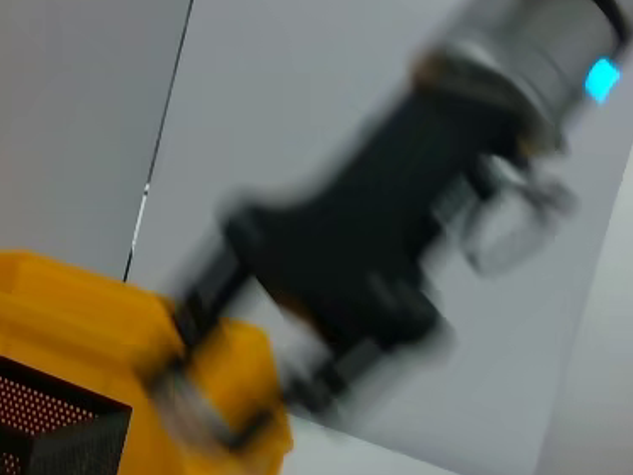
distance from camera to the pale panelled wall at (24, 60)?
71.5 cm
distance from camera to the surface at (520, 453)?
89.2 cm
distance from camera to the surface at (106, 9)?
79.5 cm
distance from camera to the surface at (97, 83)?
81.5 cm
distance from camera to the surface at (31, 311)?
51.0 cm
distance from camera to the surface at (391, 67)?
88.8 cm
